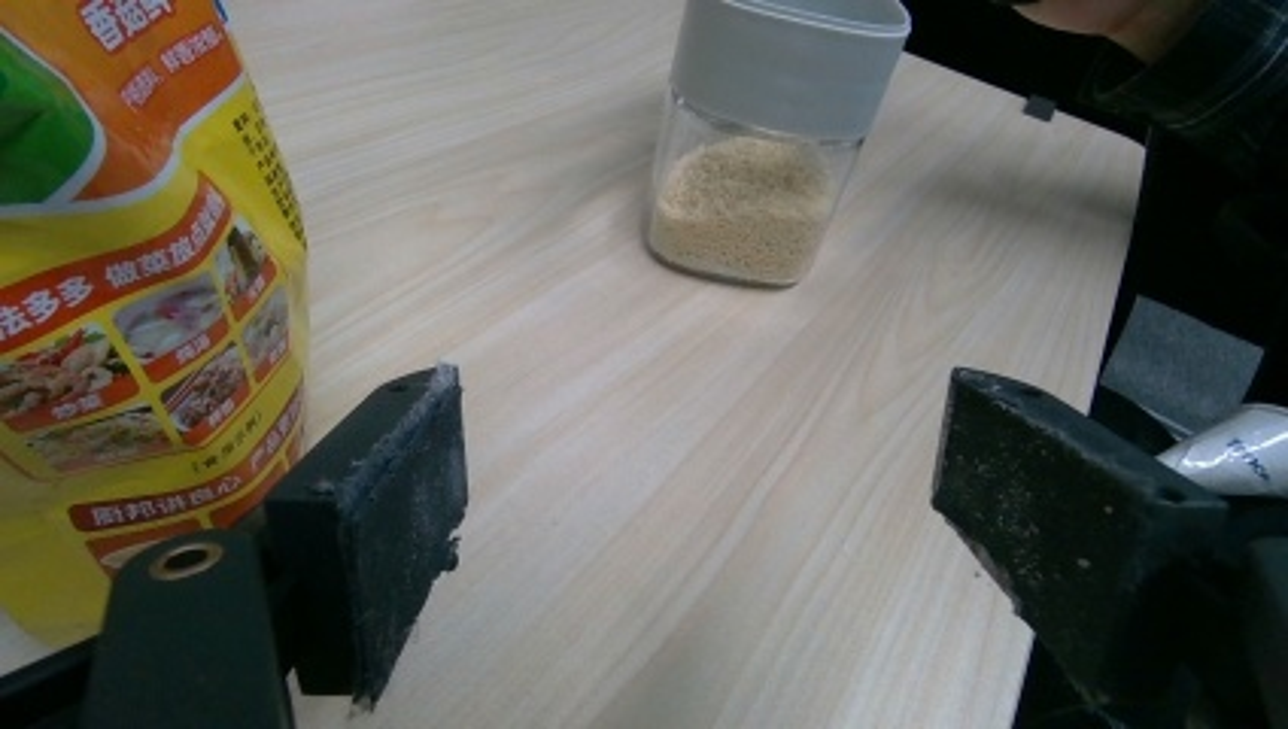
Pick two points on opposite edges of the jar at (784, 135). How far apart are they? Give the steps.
Actual size ≈ 6.9 cm
Opposite edges: (666, 113), (857, 150)
Size in pixels = √((857 − 666)² + (150 − 113)²) = 195 px
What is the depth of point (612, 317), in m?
0.243
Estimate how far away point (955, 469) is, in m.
0.092
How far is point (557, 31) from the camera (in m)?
0.444
